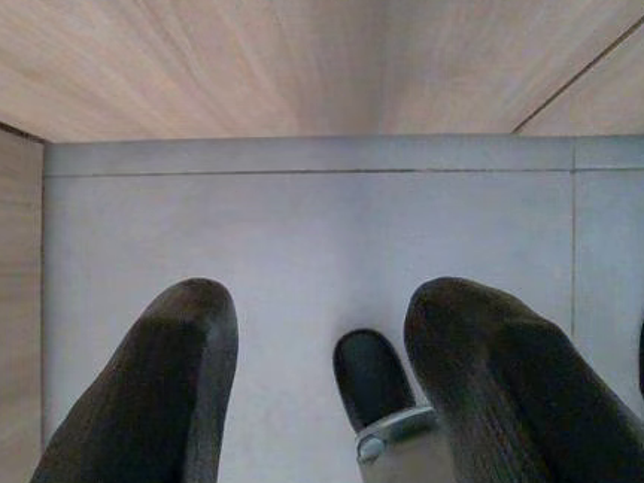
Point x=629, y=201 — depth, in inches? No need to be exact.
About 26 in
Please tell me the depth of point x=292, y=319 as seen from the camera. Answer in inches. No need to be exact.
About 26 in
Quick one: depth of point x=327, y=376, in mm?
About 662 mm
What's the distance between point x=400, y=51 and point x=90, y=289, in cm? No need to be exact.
About 46 cm
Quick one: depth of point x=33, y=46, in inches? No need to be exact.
About 14 in
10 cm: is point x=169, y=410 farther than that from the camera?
No
